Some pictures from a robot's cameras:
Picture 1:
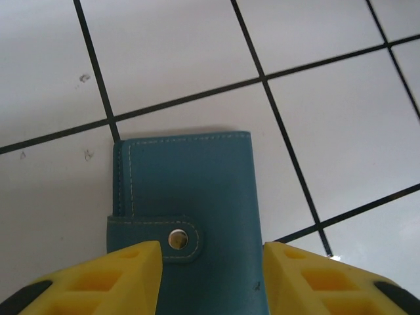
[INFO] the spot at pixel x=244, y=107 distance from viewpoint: 6.5 inches
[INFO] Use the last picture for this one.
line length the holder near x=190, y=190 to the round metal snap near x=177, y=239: 1.0 inches
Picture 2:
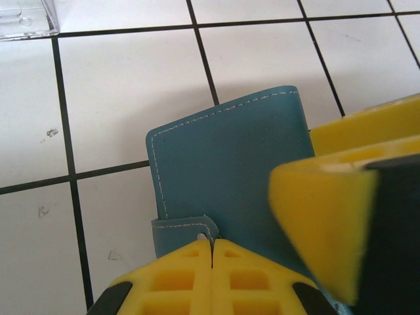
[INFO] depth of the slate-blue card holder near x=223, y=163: 4.2 inches
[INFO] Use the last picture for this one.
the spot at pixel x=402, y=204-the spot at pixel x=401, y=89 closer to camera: the spot at pixel x=402, y=204
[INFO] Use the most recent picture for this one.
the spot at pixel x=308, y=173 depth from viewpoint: 2.6 inches
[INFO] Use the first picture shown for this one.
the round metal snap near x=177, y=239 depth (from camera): 5.2 inches
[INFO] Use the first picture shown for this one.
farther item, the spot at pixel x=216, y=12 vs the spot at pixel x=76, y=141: the spot at pixel x=216, y=12
